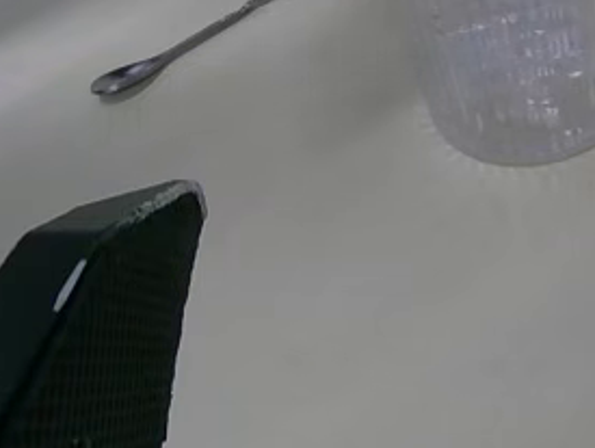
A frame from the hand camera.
[request] If I'm looking through this camera, how far away is the surface at <342, 278>? No need to be exact.
[reply] 0.24 m
[request] Which one is more in the foreground, the surface at <593, 403> or the surface at <492, 126>?
[reply] The surface at <593, 403>
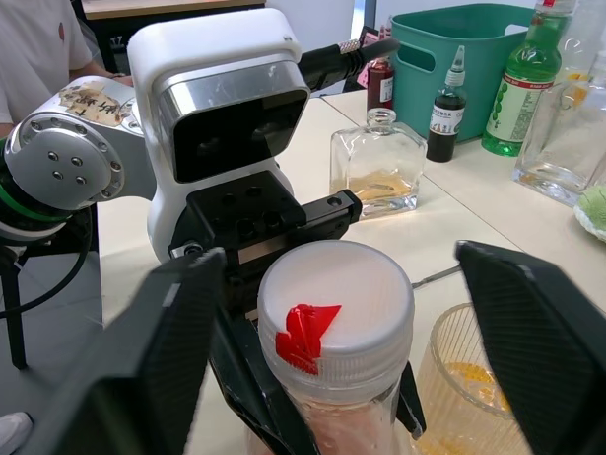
[request] If I'm looking through this camera, how far away is the square bottle at <377, 174>? No need to be exact.
[reply] 0.41 m
[request] Which one is more in the foreground, the surface at <370, 284> or the surface at <280, 247>?
[reply] The surface at <370, 284>
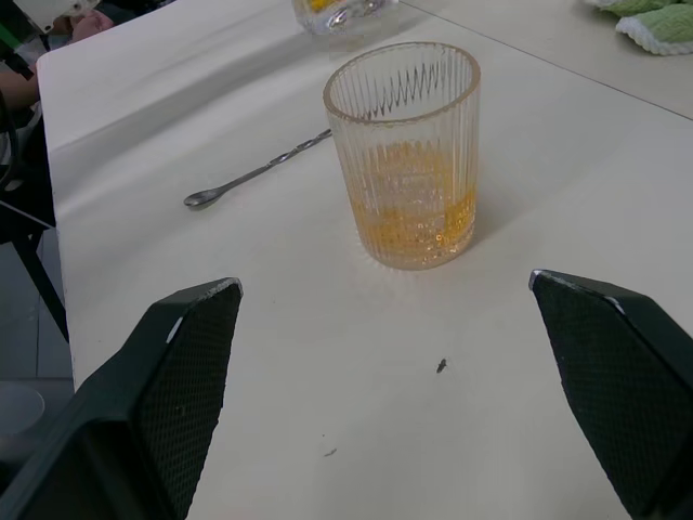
[request] If I'm looking through this camera, how far away is the pale table at <324, 368>? No need to be exact.
[reply] 0.20 m
[request] Which one is more in the foreground, the long spoon at <258, 173> or the surface at <282, 429>?
[reply] The surface at <282, 429>
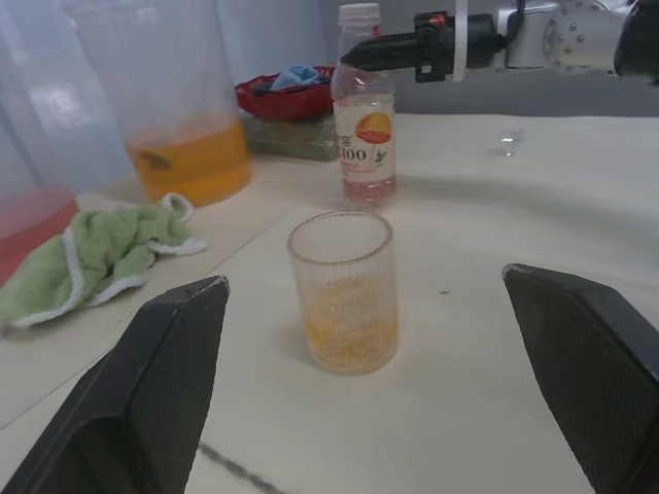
[request] If I'm looking through this camera, how far away is the surface at <307, 321>? No need to be exact.
[reply] 0.27 m
[request] Which one is more in the foreground, the surface at <554, 313> or the surface at <160, 217>?
[reply] The surface at <554, 313>
